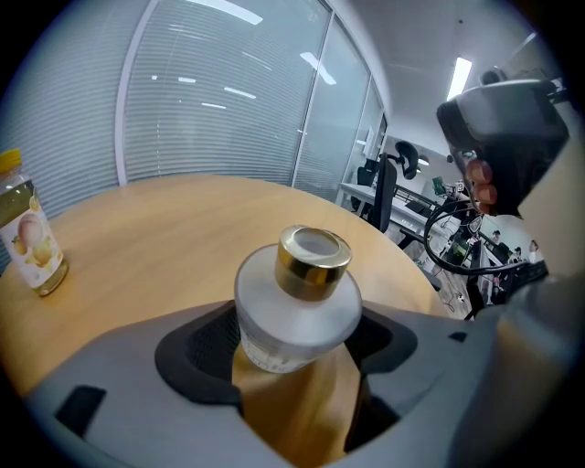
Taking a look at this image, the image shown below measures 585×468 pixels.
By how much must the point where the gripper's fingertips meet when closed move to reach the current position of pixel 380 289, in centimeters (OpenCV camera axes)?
(12.0, 2.4, 6.0)

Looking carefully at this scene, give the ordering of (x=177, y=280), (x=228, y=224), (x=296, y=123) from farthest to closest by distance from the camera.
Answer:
(x=296, y=123)
(x=228, y=224)
(x=177, y=280)

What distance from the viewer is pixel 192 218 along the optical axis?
0.754 feet

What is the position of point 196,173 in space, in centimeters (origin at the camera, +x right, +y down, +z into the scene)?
(-47.2, -30.9, 57.3)

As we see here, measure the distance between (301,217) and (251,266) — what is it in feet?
0.908

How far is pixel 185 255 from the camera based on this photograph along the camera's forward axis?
0.152 metres

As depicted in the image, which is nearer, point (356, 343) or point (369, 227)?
point (356, 343)

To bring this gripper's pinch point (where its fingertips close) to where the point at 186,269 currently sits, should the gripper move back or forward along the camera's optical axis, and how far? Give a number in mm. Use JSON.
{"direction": "forward", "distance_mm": 26}

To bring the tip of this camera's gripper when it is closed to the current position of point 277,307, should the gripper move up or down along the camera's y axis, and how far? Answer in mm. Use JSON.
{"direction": "up", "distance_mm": 23}

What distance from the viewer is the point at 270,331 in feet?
0.157

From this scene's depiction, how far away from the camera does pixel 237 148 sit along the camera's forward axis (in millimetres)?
661

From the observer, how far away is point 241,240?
0.206 meters

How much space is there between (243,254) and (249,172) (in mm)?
772

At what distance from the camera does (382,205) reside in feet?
1.799

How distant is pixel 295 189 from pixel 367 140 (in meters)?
2.217

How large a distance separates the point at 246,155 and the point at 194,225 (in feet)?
2.246

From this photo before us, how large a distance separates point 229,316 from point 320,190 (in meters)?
1.602

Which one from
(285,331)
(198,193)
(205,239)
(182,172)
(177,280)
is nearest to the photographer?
(285,331)

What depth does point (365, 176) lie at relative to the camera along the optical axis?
6.040ft

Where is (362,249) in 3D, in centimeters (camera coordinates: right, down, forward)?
(14.3, 2.8, 25.9)

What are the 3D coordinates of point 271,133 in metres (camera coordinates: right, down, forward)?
(-0.127, -0.639, 0.751)

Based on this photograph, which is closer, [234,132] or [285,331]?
[285,331]

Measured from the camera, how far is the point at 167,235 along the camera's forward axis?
174 millimetres

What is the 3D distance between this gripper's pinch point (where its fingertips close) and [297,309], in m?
0.062

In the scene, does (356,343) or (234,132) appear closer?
(356,343)

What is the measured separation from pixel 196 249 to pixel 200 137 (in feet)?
2.146

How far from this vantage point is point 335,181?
170.1cm
